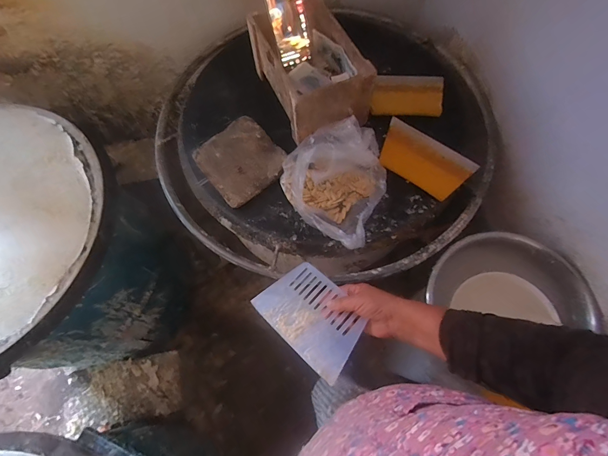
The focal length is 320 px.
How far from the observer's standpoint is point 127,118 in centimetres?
119.1

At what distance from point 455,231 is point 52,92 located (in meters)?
1.237

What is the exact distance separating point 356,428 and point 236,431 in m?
1.045

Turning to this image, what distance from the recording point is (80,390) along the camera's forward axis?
108.6cm

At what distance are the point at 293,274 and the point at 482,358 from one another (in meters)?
0.296

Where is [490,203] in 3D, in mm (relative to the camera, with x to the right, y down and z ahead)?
(484, -62, 837)

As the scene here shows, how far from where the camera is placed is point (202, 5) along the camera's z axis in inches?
37.80

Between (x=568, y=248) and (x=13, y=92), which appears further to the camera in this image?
(x=13, y=92)

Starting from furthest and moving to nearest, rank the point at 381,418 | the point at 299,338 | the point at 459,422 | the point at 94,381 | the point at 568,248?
the point at 94,381, the point at 568,248, the point at 299,338, the point at 381,418, the point at 459,422

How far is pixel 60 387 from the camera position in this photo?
1.244 m

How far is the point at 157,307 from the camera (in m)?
1.058

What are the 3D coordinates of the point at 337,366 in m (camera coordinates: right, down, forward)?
(0.048, 0.199, 0.466)

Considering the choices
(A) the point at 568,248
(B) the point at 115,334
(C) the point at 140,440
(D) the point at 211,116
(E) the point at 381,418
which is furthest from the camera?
(B) the point at 115,334

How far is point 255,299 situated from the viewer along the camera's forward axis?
551 millimetres

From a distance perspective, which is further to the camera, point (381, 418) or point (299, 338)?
point (299, 338)

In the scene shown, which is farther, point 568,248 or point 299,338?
point 568,248

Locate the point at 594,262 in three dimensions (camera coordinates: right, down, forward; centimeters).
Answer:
(51.6, 6.2, 57.5)

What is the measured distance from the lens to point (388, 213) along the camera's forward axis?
63.9cm

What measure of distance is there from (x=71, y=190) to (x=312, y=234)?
0.531 metres

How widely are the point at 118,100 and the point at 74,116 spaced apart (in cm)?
16.2

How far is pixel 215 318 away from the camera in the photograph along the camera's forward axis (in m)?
1.343

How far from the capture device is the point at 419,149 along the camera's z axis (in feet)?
2.252

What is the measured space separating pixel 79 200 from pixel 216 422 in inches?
36.05
